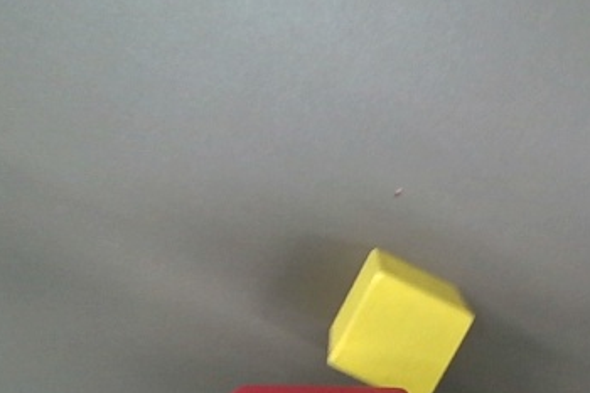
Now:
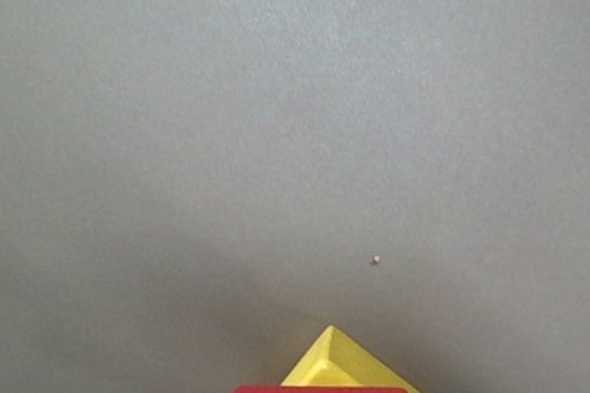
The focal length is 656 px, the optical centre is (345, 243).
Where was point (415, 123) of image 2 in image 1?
[408, 81]
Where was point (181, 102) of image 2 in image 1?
[224, 101]
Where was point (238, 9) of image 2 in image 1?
[253, 19]
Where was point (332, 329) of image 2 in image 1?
[376, 251]
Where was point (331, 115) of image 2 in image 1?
[342, 87]
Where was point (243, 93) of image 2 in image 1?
[271, 84]
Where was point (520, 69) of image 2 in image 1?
[481, 22]
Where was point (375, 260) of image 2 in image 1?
[397, 192]
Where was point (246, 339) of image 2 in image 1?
[312, 272]
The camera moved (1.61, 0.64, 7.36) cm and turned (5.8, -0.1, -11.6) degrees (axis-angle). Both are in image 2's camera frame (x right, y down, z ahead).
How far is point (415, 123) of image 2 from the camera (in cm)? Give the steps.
Same point in image 1: (408, 81)
Lens distortion: small
Corrected for the turn = (408, 81) rotated by (-5.8, 0.1, 11.6) degrees = (432, 165)
Parallax in y = 165 - 123 = 42 px
Pixels from centre = 165 - 243 = -78 px
Depth = (focal length * move down - pixels from centre * move ahead) / parallax = (656 * 0.64 - (-78) * 7.36) / 42 = (419.84 - (-574.08)) / 42 = 993.92 / 42 = 23.7 cm
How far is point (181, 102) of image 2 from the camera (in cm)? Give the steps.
Same point in image 1: (224, 101)
Lens distortion: small
Corrected for the turn = (224, 101) rotated by (-5.8, 0.1, 11.6) degrees = (251, 148)
Parallax in x = 251 - 181 = 70 px
Pixels from centre = 251 - 345 = -94 px
Depth = (focal length * move right - pixels from centre * move ahead) / parallax = (656 * 1.61 - (-94) * 7.36) / 70 = (1056.16 - (-691.84)) / 70 = 1748 / 70 = 25.0 cm
